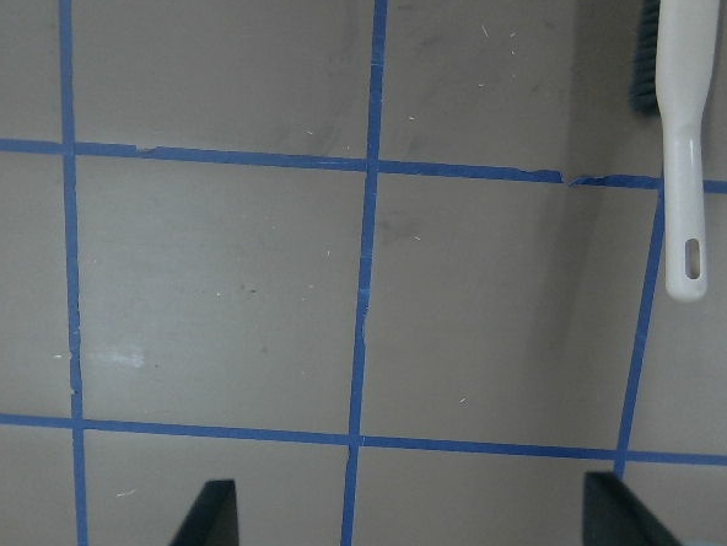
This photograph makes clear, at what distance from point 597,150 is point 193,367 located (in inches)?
15.01

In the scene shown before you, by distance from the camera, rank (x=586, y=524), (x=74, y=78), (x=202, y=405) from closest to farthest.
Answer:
(x=586, y=524), (x=74, y=78), (x=202, y=405)

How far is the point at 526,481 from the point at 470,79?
35.1cm

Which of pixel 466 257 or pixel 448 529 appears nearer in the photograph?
pixel 466 257

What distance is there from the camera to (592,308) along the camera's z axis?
0.482 meters

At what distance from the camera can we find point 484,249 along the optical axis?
1.551 feet

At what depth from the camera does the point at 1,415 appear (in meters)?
0.504

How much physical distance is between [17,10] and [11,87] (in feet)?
0.191

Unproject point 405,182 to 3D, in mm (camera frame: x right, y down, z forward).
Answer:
(34, -73, 463)

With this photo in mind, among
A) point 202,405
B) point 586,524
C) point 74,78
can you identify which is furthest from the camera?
point 202,405

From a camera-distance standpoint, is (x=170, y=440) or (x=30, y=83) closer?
(x=30, y=83)

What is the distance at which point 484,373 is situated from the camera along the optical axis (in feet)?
1.619

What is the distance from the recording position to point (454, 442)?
50.6cm

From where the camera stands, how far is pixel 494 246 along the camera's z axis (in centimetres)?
47.2

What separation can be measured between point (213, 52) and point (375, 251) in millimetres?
201

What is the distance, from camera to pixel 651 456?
507 millimetres

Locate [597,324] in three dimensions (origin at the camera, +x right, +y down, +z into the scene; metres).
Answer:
(0.199, 0.043, 0.484)

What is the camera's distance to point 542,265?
0.475 metres

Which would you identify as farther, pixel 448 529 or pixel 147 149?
pixel 448 529

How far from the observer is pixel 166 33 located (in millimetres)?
443

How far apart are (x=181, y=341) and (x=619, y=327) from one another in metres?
0.375

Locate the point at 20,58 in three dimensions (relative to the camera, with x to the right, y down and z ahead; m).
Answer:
(-0.269, -0.168, 0.447)
